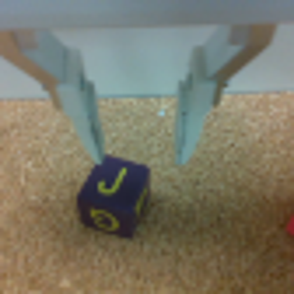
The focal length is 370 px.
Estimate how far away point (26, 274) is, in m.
0.22
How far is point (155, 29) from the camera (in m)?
0.28
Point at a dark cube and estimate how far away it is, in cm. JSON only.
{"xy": [113, 197], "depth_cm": 21.5}
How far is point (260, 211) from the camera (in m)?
0.25
